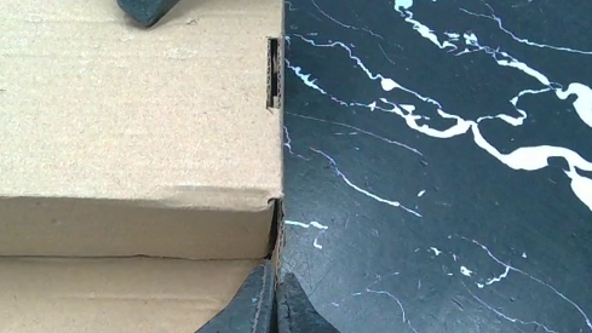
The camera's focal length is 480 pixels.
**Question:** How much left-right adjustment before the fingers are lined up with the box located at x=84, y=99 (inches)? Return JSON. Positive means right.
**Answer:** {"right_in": -2.3}

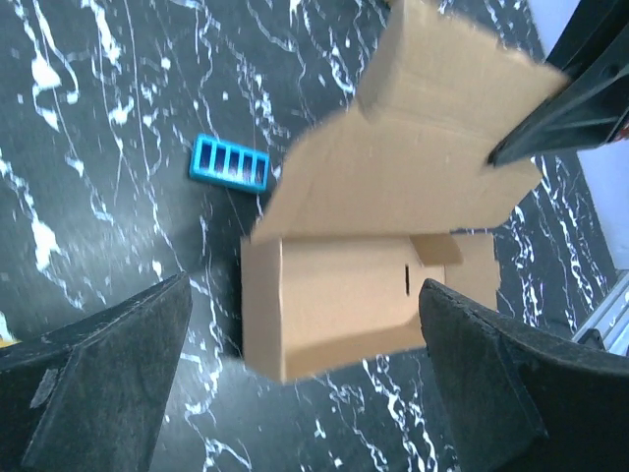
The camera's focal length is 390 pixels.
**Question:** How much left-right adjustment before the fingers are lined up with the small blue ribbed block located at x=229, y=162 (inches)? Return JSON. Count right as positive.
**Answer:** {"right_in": -2.3}

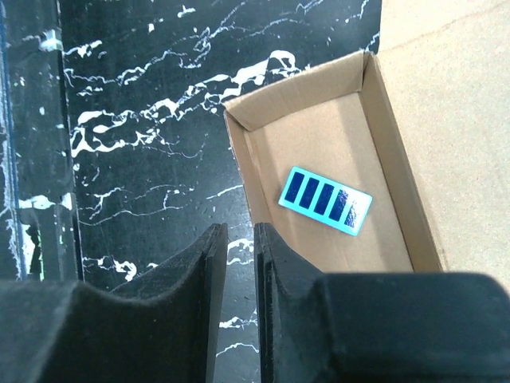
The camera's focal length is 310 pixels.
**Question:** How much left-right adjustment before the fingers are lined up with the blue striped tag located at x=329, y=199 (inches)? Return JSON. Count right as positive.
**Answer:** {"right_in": 2.3}

